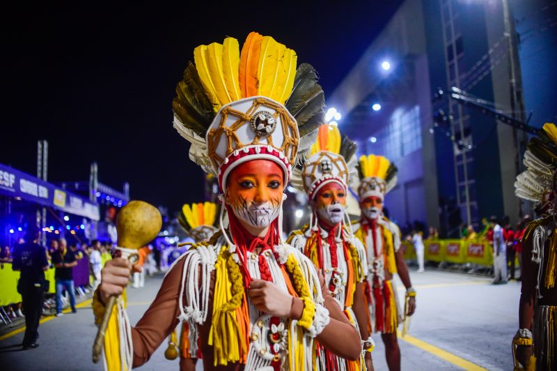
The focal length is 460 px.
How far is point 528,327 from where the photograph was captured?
3.40 meters

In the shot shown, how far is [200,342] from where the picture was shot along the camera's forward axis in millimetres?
2158

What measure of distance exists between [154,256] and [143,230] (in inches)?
1060

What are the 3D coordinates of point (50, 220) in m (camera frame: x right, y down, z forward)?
(-9.07, 1.37, 18.11)

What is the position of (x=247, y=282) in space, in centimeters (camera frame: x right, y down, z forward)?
(-15, 45, 213)

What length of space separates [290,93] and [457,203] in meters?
25.2

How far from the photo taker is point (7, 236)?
12578mm

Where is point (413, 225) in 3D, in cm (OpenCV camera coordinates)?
(865, 257, 2923)

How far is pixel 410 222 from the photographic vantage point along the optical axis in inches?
1220

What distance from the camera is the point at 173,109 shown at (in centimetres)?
243

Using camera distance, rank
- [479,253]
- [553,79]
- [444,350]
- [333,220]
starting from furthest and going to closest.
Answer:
[479,253] > [553,79] > [444,350] > [333,220]

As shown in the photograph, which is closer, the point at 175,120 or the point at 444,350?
the point at 175,120

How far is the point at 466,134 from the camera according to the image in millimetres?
24234

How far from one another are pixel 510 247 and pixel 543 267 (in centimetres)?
1185

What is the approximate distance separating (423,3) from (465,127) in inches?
333

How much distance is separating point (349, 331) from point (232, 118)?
45.5 inches

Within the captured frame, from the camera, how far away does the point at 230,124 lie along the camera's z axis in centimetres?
223

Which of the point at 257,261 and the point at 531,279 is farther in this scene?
the point at 531,279

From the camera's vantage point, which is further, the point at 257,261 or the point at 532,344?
the point at 532,344

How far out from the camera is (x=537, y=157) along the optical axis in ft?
13.2

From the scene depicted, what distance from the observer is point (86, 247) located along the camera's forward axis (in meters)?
16.9

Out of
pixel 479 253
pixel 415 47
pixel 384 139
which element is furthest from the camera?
pixel 384 139

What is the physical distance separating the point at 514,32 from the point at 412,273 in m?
10.5
